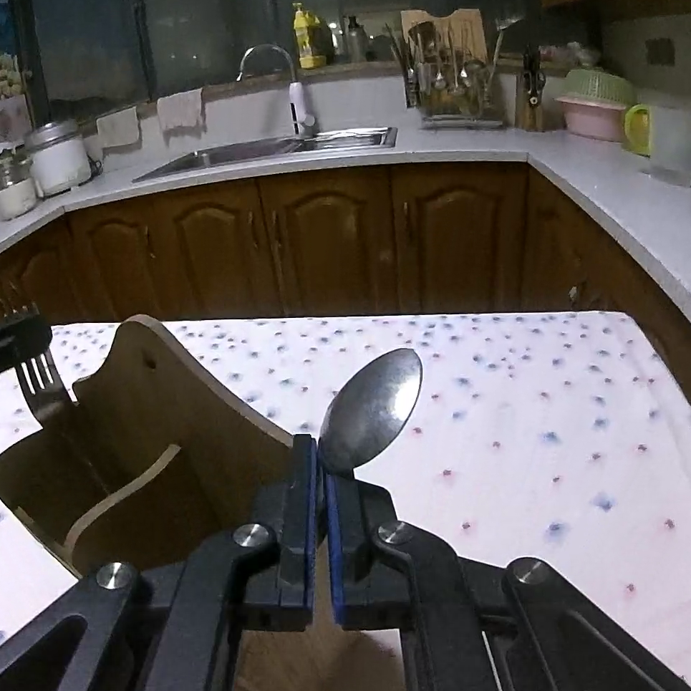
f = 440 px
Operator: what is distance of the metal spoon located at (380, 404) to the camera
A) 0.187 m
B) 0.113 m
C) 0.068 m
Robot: B
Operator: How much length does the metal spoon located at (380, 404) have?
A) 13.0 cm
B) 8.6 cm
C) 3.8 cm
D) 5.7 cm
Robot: C
